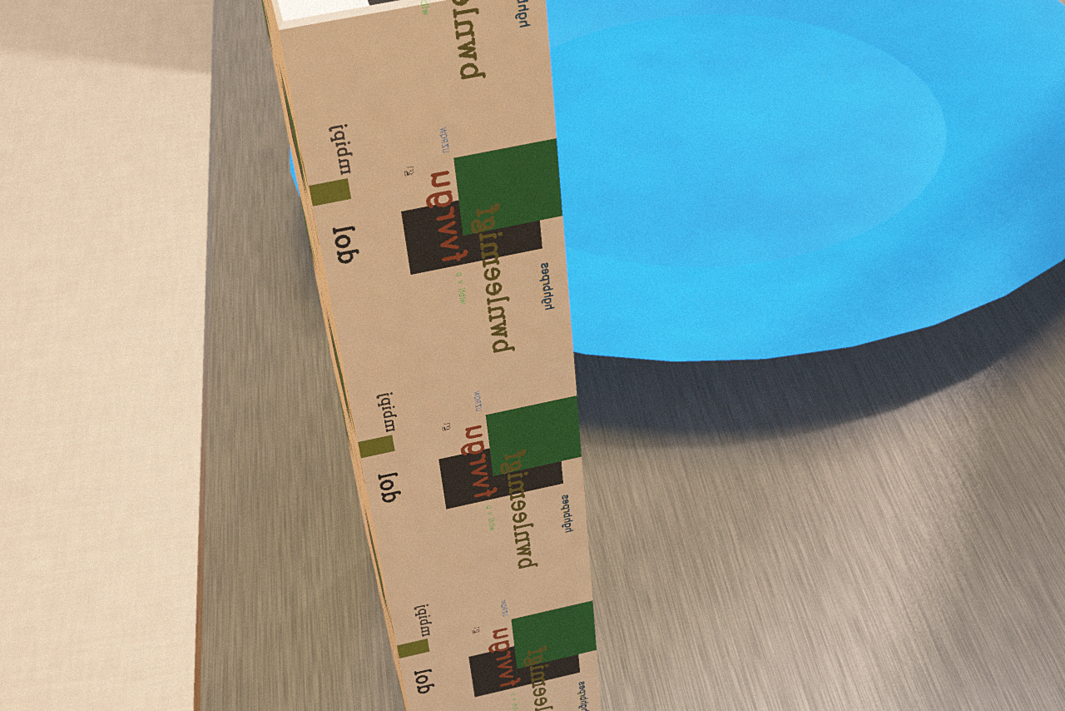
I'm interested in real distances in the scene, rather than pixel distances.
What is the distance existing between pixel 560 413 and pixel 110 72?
7.742 ft

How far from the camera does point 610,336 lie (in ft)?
1.448

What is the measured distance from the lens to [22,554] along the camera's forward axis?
171.8 centimetres

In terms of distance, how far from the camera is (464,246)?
0.839 ft

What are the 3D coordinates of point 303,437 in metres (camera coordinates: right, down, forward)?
(-0.061, 0.022, 0.441)

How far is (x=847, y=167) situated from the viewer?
0.513 m

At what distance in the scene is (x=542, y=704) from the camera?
12.83 inches

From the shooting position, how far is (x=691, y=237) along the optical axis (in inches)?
19.33

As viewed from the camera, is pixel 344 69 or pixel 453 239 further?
pixel 453 239

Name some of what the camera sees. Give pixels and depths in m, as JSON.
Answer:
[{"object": "plate", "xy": [801, 167], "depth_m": 0.515}]

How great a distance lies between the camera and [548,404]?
27.9 cm

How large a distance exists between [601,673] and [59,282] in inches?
72.18

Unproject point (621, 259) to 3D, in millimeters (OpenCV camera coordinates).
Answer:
(26, -28, 485)

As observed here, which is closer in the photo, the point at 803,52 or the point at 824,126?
the point at 824,126

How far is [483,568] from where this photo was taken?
299 mm

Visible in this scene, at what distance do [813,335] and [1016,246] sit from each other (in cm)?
7.0

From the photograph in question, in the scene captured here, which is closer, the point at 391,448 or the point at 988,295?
the point at 391,448

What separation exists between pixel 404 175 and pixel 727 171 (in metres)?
0.284
